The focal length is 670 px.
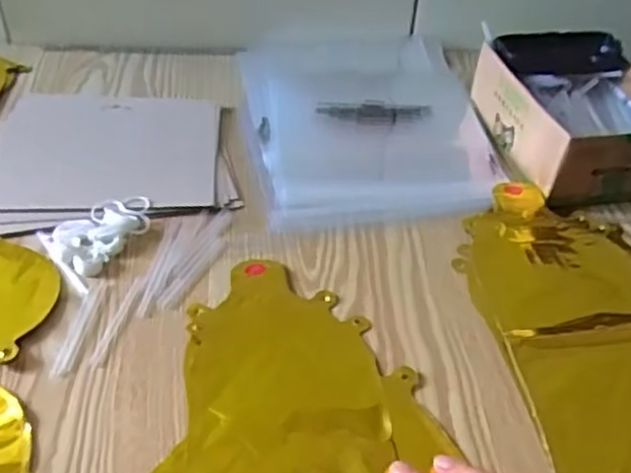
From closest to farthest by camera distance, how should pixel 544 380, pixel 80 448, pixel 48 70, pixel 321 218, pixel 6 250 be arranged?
pixel 80 448 → pixel 544 380 → pixel 6 250 → pixel 321 218 → pixel 48 70

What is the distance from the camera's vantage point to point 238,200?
1.861ft

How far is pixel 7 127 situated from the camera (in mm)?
633

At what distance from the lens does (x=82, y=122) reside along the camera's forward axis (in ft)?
2.119

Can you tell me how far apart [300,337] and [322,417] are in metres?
0.065

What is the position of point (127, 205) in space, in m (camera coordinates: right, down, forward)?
(-0.155, -0.026, 0.543)

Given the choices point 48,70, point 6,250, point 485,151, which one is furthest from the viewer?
point 48,70

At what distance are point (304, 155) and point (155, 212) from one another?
0.156 meters

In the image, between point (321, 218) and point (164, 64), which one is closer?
point (321, 218)

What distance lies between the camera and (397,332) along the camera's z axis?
1.533 ft

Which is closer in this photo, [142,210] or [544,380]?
[544,380]

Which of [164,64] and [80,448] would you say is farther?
[164,64]

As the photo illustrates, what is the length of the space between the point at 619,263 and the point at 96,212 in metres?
0.416

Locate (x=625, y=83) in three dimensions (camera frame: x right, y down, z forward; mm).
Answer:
(292, -144, 641)

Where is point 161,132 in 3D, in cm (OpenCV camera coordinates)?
(-15.0, -10.1, 64.0)

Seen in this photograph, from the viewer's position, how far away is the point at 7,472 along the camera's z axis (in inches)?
14.44

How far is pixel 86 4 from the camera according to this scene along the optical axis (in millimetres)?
757

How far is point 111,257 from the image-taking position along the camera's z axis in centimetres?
50.6

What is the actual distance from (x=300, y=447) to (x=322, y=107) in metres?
0.389

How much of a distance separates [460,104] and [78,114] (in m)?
0.397

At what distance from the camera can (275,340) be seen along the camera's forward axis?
45.2 centimetres

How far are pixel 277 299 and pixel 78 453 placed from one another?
169 mm

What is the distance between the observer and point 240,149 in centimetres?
62.2
